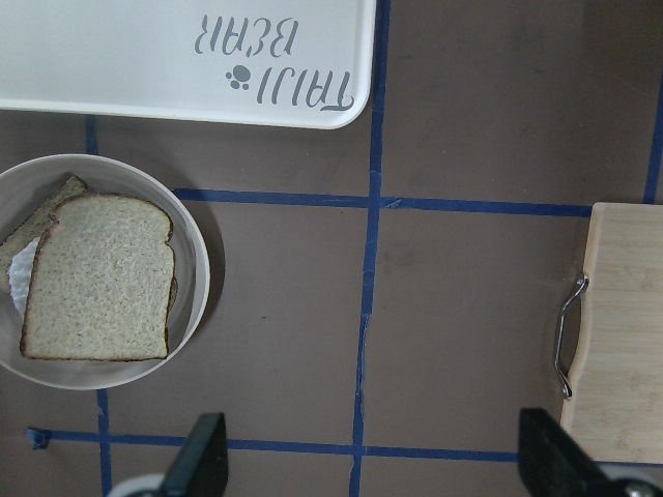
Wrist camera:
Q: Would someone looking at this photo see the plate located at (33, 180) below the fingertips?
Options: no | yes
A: no
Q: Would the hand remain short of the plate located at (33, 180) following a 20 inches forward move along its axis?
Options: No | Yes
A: No
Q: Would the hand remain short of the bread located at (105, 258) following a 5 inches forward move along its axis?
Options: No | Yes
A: Yes
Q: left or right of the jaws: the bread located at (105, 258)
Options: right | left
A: left
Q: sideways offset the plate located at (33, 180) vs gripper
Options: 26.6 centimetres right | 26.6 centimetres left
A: 26.6 centimetres left
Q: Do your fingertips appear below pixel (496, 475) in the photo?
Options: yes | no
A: no
